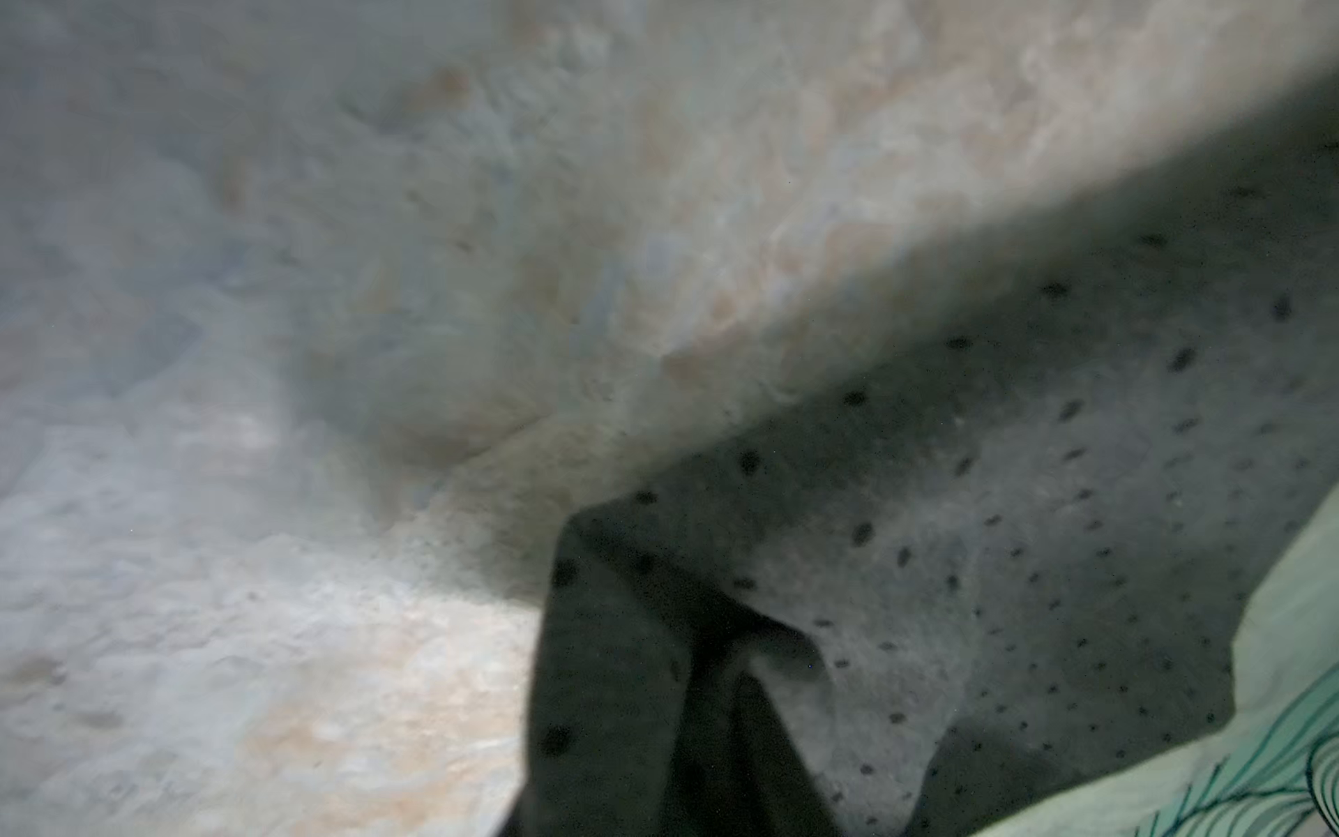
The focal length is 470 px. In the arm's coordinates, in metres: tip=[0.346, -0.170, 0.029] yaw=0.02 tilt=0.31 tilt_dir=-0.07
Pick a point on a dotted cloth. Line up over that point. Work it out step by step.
Dotted cloth: pixel (1001, 536)
Going straight down, the gripper lands at: (638, 611)
Error right in the picture: about 0.086 m
Error up in the picture: about 0.013 m
Picture right, in the arm's axes = (cos(yaw), sin(yaw)) = (cos(0.02), sin(0.02)) = (1.000, 0.020)
Picture up, in the arm's axes = (-sin(yaw), cos(yaw)) = (-0.020, 1.000)
Move = error right * picture right + error up * picture up = 0.086 * (1.000, 0.020) + 0.013 * (-0.020, 1.000) = (0.086, 0.015) m
New position = tip + move = (0.346, -0.170) + (0.086, 0.015) = (0.432, -0.155) m
Distance to move = sqrt(0.086^2 + 0.015^2) = 0.087 m
Lined up before the move (within 0.02 m)? 0.087 >= 0.02, so no
